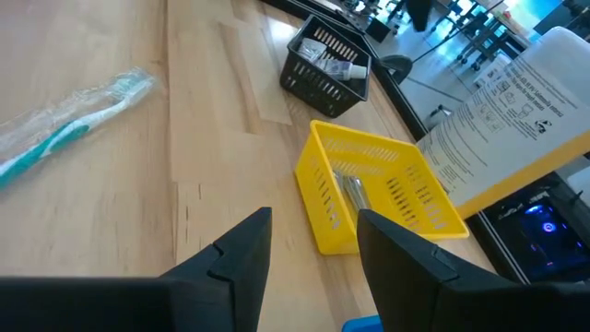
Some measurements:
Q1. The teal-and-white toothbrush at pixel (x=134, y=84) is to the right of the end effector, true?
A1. no

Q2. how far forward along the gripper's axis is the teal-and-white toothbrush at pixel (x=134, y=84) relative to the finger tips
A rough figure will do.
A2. 16 centimeters

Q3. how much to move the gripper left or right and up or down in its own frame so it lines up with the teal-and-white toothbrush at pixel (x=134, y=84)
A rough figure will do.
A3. 14 centimeters left, then 3 centimeters up

